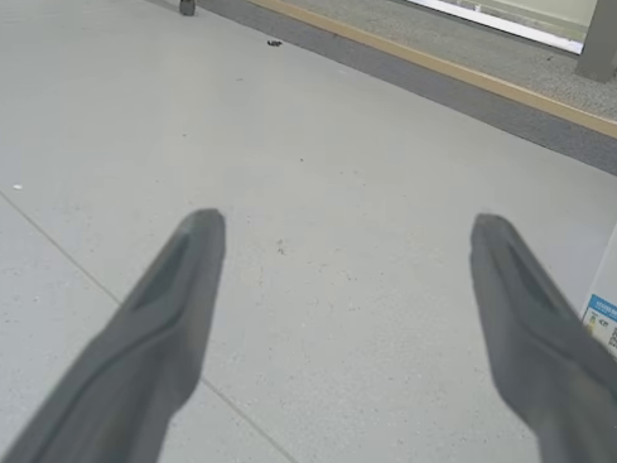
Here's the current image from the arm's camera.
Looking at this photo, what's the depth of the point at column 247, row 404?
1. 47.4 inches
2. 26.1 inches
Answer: 2
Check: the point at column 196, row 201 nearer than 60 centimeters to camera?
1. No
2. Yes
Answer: 1
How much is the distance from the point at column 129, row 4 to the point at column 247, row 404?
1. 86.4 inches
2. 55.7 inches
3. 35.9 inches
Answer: 2
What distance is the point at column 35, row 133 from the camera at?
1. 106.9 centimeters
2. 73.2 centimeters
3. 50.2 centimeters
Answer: 1
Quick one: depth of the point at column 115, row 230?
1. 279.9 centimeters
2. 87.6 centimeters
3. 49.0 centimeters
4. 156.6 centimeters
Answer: 2
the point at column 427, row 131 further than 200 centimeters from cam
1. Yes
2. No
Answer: 2
